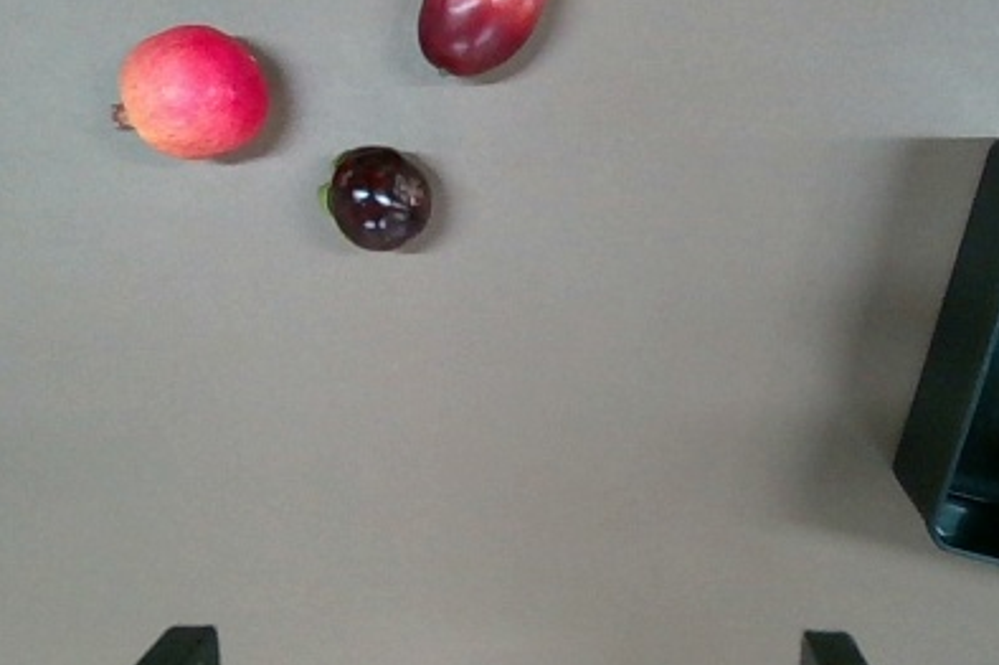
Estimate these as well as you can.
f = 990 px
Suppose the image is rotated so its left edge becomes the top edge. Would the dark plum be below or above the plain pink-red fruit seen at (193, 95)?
Below

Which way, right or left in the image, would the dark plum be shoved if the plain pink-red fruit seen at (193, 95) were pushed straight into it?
Right

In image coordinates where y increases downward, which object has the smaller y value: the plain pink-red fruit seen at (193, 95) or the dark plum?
The plain pink-red fruit

